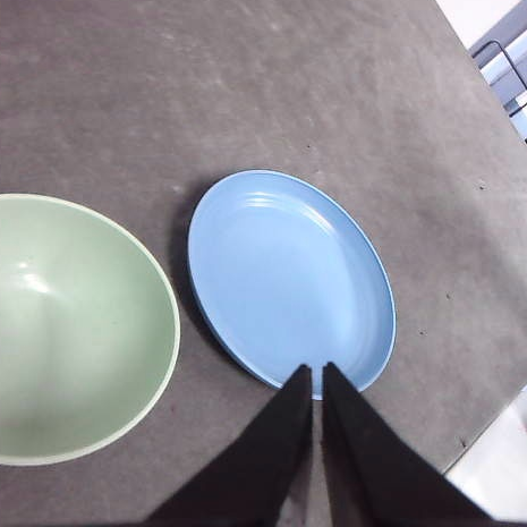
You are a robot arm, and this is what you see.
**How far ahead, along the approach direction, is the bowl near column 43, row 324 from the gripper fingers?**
158 mm.

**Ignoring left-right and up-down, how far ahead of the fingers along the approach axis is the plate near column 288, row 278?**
287 mm.

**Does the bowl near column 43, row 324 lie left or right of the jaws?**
Left.

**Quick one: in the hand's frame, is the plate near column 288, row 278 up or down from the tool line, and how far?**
96 mm down.

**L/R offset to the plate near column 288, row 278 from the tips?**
26 mm to the left.

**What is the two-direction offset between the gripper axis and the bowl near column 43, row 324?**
158 mm to the left and 70 mm down.

